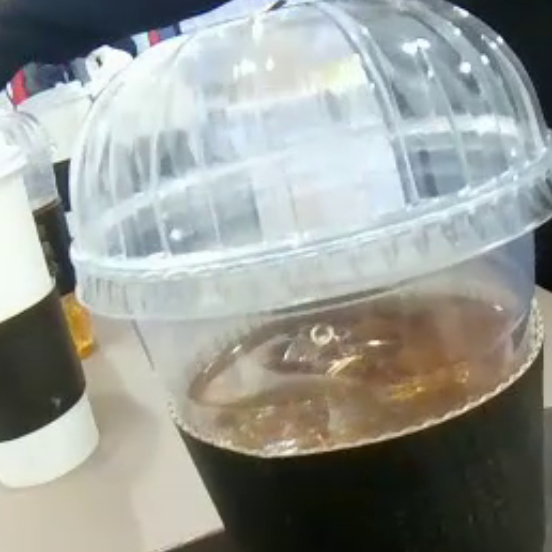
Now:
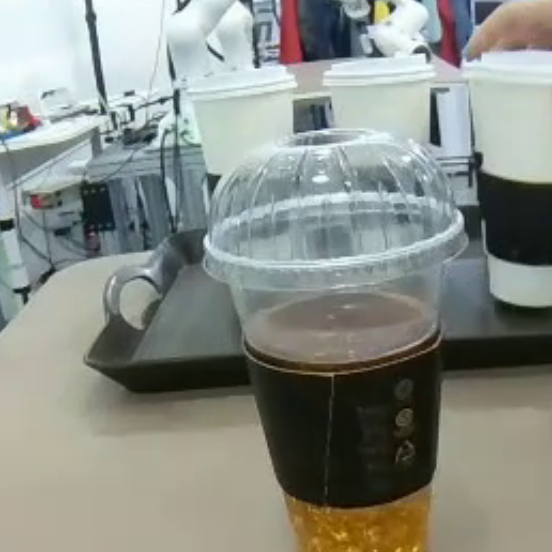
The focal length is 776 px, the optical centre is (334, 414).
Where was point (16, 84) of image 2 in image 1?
out of view
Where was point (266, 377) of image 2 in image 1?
moved
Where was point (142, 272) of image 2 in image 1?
out of view
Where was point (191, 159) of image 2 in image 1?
out of view
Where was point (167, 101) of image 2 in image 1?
out of view
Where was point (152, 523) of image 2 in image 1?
out of view
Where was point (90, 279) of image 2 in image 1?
out of view
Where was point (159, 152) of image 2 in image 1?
out of view
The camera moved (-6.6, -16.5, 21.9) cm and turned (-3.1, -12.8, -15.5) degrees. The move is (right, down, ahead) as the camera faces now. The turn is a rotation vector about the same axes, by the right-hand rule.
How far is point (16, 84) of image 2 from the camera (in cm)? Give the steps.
Match in image 1: out of view, so can't triangulate
Depth by eye ≈ 217.7 cm
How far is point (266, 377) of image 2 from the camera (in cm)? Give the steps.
Match in image 1: it moved, so can't triangulate
Depth by eye ≈ 26.7 cm
